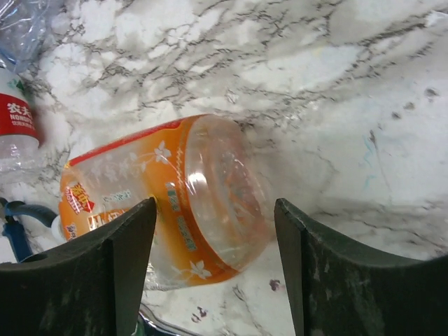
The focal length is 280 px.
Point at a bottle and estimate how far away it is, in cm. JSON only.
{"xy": [193, 162], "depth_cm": 13.9}
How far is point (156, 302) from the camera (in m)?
0.27
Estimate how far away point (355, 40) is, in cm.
15.8
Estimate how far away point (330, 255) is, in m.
0.07
